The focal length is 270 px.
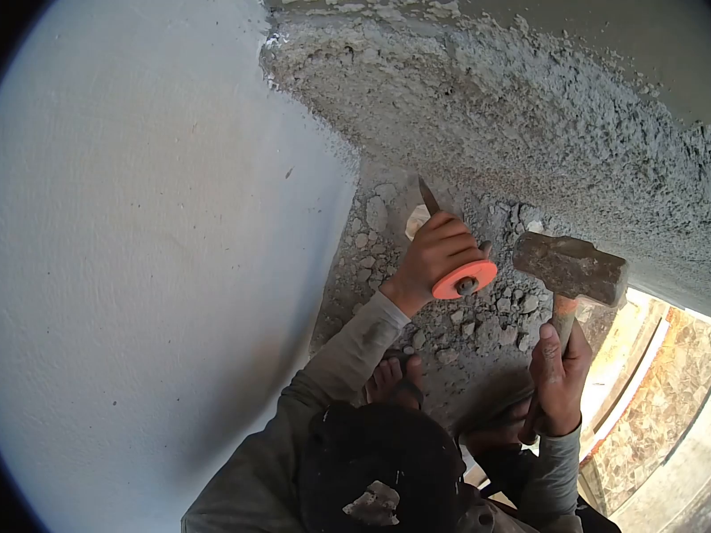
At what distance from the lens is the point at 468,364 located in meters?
0.468

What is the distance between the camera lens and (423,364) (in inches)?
18.98

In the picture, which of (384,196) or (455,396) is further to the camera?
(455,396)

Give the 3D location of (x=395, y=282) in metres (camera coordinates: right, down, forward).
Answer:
(0.051, 0.021, 0.349)

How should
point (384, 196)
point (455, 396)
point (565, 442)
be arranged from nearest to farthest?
point (565, 442), point (384, 196), point (455, 396)

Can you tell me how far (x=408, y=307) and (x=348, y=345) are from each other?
94 mm

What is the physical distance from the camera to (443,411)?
48.9cm

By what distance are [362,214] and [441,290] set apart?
0.662 feet

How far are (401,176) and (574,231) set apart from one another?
13.20 inches

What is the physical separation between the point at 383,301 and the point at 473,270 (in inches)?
4.88

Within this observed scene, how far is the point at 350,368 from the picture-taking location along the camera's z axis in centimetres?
33.8

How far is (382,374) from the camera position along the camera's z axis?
46.2cm

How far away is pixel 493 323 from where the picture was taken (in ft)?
1.402

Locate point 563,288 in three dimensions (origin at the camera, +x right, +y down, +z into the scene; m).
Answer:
(0.184, 0.019, 0.190)

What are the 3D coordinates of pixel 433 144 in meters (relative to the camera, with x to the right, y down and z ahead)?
(0.074, -0.119, 0.240)

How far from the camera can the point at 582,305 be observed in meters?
2.785

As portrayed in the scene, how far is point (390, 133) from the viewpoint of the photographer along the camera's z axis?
0.808ft

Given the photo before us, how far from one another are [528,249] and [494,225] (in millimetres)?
200

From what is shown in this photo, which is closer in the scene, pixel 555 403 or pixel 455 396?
pixel 555 403

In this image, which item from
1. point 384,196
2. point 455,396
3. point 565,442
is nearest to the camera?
point 565,442

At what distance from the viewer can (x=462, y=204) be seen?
1.379 feet

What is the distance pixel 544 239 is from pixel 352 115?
8.17 inches
